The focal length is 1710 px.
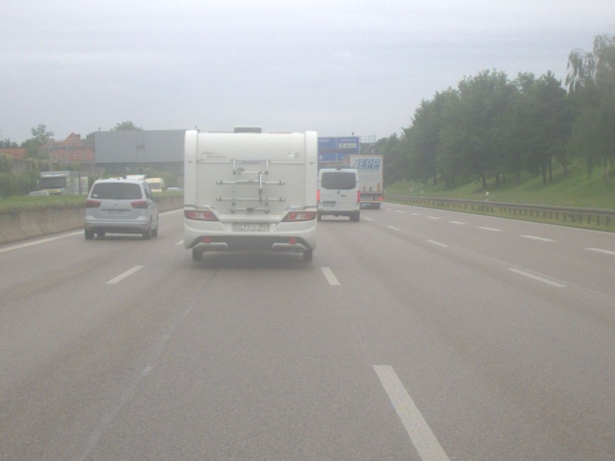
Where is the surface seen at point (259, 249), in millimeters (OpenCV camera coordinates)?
(-937, 373, 32977)

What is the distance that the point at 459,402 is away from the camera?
12.2 meters

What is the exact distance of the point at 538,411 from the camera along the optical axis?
1186 cm

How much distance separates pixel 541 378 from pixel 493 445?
146 inches

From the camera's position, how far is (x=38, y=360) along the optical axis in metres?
14.7

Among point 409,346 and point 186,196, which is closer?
point 409,346

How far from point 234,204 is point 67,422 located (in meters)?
19.1

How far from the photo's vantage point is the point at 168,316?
19601mm

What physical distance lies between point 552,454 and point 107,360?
585 centimetres

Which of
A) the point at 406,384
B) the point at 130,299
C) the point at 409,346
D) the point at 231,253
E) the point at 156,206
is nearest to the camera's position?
the point at 406,384

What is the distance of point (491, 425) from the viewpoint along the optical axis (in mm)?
11076

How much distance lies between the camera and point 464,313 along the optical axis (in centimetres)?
2065

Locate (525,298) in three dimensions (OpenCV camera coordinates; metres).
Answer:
(2.98, 0.93, 23.53)

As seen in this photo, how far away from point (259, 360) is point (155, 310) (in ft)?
20.3

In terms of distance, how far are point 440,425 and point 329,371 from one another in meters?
3.17

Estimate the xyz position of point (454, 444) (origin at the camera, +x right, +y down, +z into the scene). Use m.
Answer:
(0.87, 1.27, 10.20)

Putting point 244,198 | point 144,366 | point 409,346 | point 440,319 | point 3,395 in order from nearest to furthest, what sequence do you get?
point 3,395
point 144,366
point 409,346
point 440,319
point 244,198

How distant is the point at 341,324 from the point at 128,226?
27.4m

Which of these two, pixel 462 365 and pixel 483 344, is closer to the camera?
pixel 462 365

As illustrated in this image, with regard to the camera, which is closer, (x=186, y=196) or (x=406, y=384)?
(x=406, y=384)

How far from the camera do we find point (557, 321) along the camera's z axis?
19538mm

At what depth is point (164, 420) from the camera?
1105 cm

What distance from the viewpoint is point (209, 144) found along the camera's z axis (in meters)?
30.0
